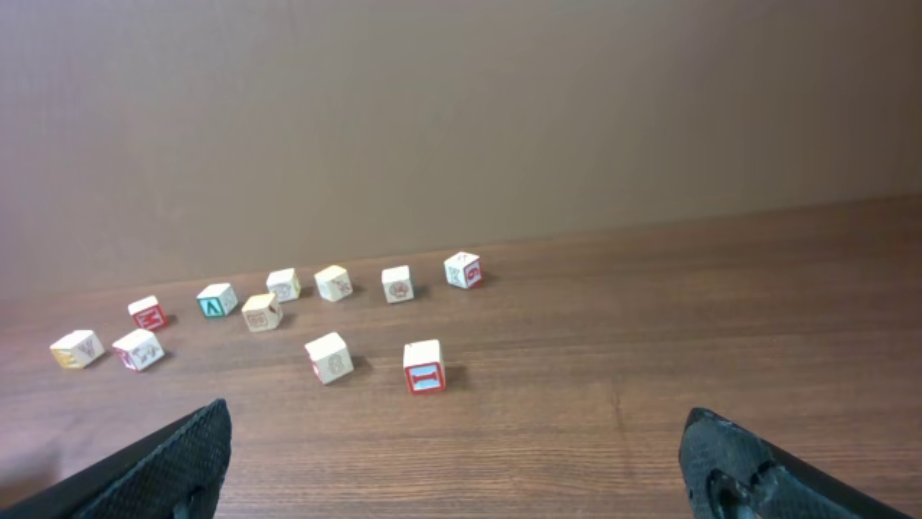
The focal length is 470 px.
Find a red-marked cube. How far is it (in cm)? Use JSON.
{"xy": [146, 310], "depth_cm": 55.5}
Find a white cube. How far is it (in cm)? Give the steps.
Position in the image: (327, 351)
Opposite edges: (321, 337), (339, 376)
Size in pixels = √((339 − 321)² + (376 − 337)²) = 43 px
Physical size ≈ 3.9 cm
Depth = focal length × physical size / size in pixels = 470 × 3.9 / 43 = 42.6 cm
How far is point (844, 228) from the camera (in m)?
0.519
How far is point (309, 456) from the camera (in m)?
0.343
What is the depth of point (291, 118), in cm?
58.2
